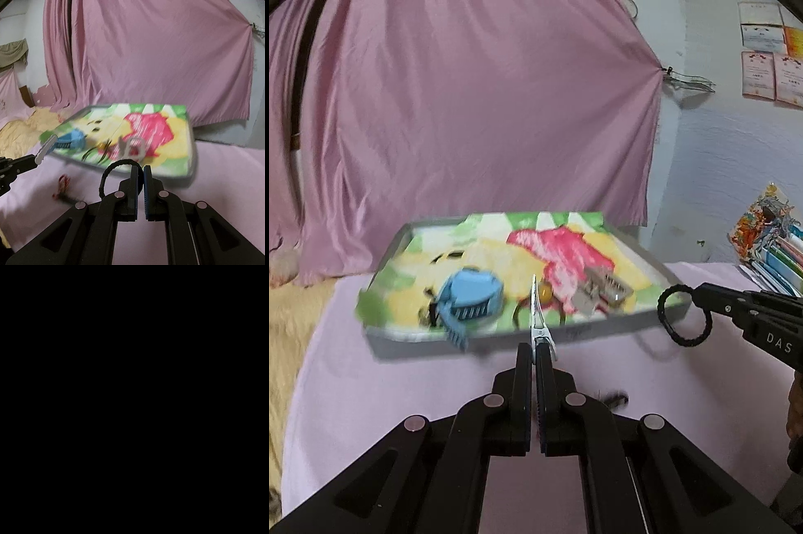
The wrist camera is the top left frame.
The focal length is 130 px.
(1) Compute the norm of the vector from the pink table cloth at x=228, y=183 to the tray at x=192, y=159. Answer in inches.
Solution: 3.6 inches
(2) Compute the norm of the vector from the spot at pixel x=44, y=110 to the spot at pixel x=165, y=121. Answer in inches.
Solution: 75.9 inches
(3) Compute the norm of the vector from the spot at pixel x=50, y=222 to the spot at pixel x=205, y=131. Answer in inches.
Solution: 50.0 inches
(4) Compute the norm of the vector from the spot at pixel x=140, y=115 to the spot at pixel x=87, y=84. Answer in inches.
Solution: 31.1 inches
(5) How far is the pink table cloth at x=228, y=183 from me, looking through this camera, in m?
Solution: 0.163 metres
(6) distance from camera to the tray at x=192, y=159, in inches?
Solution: 7.6 inches
